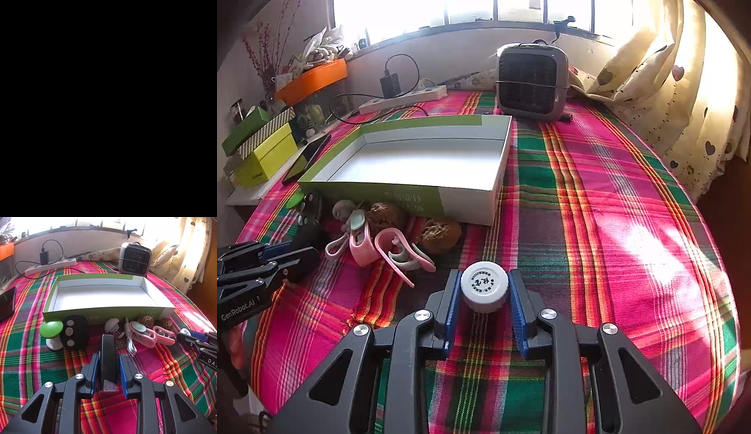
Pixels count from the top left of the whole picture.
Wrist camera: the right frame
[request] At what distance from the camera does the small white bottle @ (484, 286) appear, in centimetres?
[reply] About 10.8 centimetres from the camera.
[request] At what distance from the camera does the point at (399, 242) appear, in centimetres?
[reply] About 13.4 centimetres from the camera.
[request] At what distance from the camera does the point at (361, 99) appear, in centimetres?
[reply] About 53.4 centimetres from the camera.
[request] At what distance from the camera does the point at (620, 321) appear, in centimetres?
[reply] About 10.0 centimetres from the camera.
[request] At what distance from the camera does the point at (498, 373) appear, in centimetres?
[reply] About 9.0 centimetres from the camera.
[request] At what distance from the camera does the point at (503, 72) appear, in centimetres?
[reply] About 26.2 centimetres from the camera.
